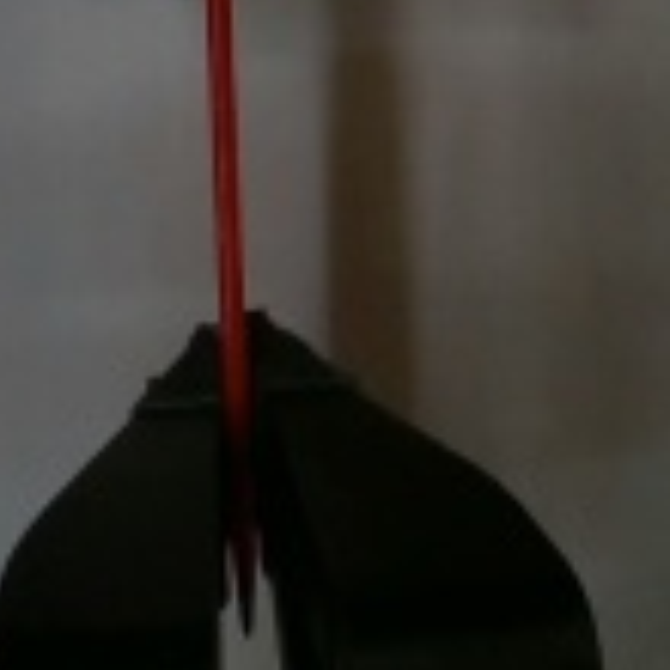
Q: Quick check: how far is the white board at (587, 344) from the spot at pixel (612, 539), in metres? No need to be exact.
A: 0.03 m
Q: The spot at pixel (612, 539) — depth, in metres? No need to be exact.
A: 0.22 m
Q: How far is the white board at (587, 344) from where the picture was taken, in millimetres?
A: 216 mm
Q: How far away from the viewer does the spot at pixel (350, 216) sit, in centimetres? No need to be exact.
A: 21 cm
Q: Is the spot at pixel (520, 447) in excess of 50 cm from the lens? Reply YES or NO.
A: NO
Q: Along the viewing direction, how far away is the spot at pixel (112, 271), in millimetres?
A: 209 mm
